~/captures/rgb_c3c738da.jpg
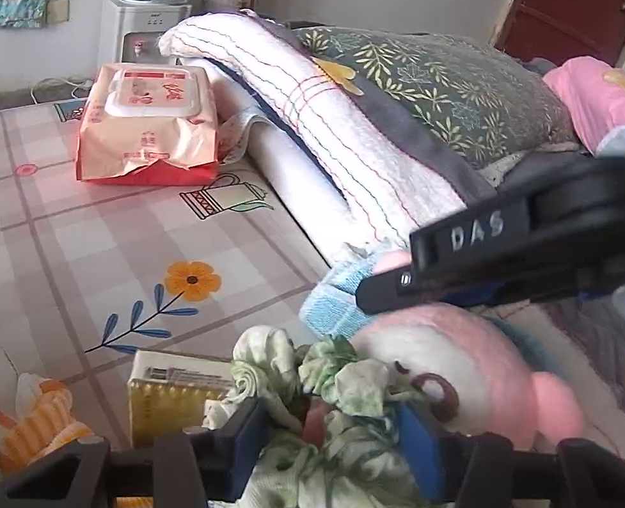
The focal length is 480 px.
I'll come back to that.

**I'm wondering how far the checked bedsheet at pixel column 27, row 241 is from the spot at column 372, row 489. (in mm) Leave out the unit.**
294

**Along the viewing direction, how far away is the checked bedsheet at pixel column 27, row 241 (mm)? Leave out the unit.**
302

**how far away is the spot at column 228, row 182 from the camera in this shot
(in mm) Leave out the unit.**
412

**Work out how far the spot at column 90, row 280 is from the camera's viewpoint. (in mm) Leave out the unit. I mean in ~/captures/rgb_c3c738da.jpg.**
290

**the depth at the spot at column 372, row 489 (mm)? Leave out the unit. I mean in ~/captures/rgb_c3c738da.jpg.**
124

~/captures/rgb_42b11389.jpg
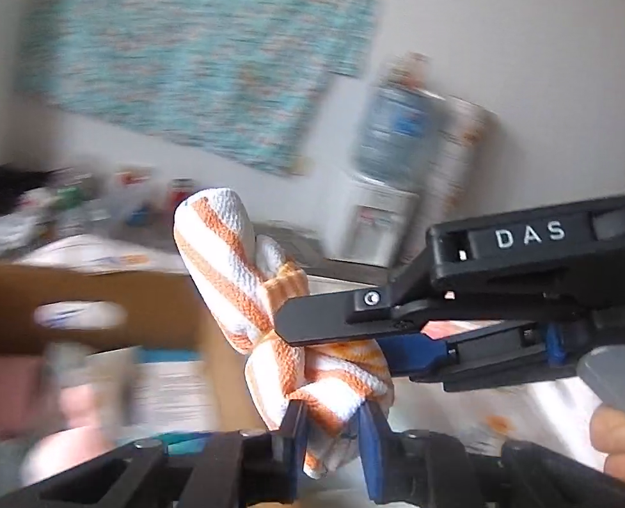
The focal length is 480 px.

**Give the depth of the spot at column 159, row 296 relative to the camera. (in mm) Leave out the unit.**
460

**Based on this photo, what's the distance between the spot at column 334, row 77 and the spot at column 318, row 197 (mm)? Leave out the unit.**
549

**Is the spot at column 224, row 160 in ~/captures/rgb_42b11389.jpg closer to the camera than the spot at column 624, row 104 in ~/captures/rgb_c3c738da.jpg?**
no

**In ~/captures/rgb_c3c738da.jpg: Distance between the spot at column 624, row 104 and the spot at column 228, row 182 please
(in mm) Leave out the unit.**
530

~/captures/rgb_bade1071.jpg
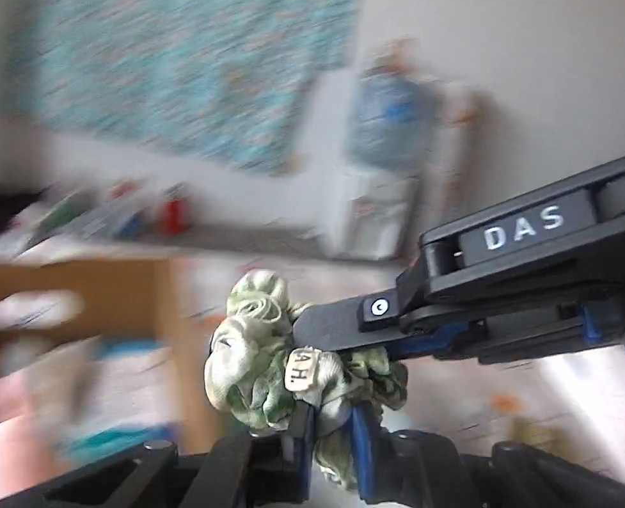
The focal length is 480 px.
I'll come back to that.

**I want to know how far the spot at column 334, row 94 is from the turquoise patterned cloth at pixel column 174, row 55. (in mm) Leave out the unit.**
687

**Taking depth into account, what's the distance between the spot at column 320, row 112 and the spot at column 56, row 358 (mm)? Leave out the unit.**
1784

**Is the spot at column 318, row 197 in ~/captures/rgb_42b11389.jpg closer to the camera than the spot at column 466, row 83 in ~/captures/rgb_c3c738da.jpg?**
no

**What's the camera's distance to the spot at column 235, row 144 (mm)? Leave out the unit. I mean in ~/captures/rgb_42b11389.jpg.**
1990

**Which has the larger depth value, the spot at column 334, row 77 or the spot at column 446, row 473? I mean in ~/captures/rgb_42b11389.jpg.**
spot at column 334, row 77

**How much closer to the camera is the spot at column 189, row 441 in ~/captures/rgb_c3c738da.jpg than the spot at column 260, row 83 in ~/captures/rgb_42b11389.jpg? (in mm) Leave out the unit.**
1808

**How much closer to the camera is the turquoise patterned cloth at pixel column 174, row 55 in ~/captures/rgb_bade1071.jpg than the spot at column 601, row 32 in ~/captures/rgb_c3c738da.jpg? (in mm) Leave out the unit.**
375

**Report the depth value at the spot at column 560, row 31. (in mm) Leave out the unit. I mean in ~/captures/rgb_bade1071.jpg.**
1974

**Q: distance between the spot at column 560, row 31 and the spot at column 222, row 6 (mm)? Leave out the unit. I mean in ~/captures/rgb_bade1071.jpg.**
1580

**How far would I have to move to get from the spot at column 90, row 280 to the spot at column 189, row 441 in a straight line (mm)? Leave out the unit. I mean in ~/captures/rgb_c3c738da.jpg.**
229

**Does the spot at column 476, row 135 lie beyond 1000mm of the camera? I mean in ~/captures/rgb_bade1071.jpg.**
yes

